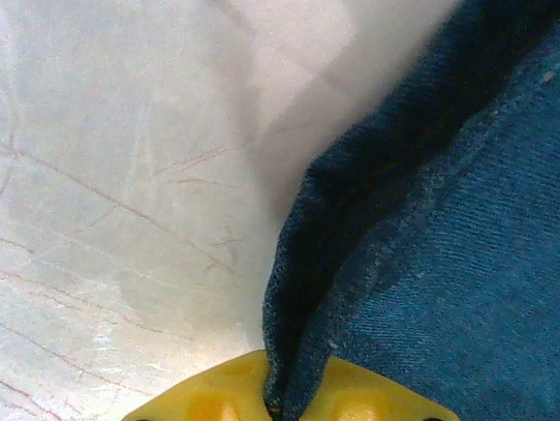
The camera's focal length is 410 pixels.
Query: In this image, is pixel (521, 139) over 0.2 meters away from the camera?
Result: No
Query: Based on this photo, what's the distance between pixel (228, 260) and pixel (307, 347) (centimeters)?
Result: 2.4 centimeters
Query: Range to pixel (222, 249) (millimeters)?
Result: 86 millimeters
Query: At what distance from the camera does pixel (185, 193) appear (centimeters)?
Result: 7.7 centimeters
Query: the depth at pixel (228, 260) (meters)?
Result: 0.087 meters
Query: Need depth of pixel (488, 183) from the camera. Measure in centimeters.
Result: 9.5 centimeters
